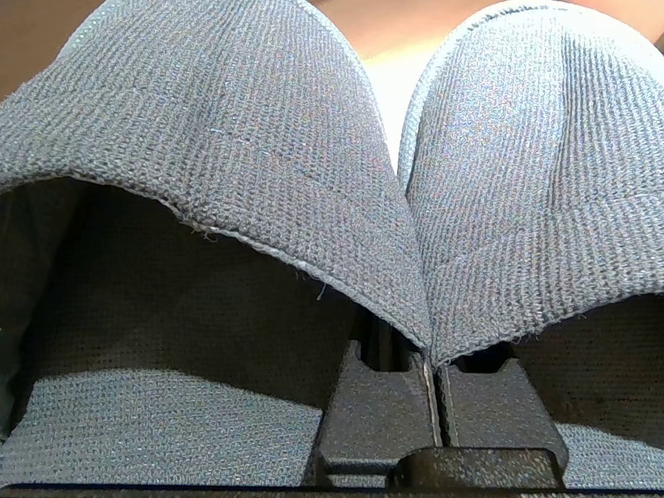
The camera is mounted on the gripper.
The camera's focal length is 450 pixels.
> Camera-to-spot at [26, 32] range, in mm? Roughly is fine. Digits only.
896
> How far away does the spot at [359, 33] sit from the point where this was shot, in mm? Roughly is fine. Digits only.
933
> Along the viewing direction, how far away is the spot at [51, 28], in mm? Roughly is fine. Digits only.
902
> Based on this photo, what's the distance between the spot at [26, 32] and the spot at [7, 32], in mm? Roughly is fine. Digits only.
33
